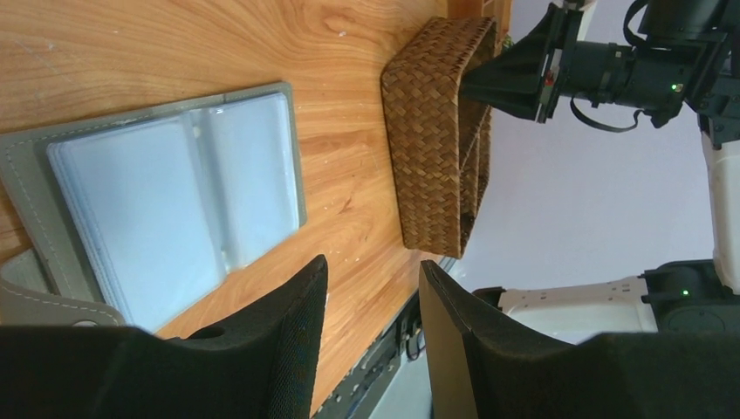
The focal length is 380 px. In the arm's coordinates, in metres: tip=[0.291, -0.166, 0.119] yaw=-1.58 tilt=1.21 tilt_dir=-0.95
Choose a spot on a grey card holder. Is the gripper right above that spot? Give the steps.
Grey card holder: pixel (50, 288)
Spot straight below the gripper: (194, 221)
Gap right in the image: about -0.062 m
Gap up in the image: about -0.012 m
Image right, in the arm's axes = (cos(yaw), sin(yaw)) = (cos(-1.58), sin(-1.58)) = (-0.009, -1.000)
Image up, in the arm's axes = (-sin(yaw), cos(yaw)) = (1.000, -0.009)
Move = gap right * image right + gap up * image up = -0.062 * (-0.009, -1.000) + (-0.012) * (1.000, -0.009) = (-0.011, 0.062) m
Goal = tip + move = (0.291, -0.166) + (-0.011, 0.062) = (0.280, -0.104) m
Distance to move = sqrt((-0.011)^2 + 0.062^2) = 0.063 m
Lined up (within 0.02 m)? 0.063 >= 0.02, so no
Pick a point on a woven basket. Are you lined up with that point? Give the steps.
Woven basket: pixel (438, 122)
Spot straight below the gripper: (194, 221)
Gap right in the image: about 0.252 m
Gap up in the image: about 0.039 m
Image right, in the arm's axes = (cos(yaw), sin(yaw)) = (cos(-1.58), sin(-1.58)) = (-0.009, -1.000)
Image up, in the arm's axes = (-sin(yaw), cos(yaw)) = (1.000, -0.009)
Move = gap right * image right + gap up * image up = 0.252 * (-0.009, -1.000) + 0.039 * (1.000, -0.009) = (0.037, -0.252) m
Goal = tip + move = (0.291, -0.166) + (0.037, -0.252) = (0.328, -0.418) m
Distance to move = sqrt(0.037^2 + (-0.252)^2) = 0.255 m
Lined up (within 0.02 m)? 0.255 >= 0.02, so no
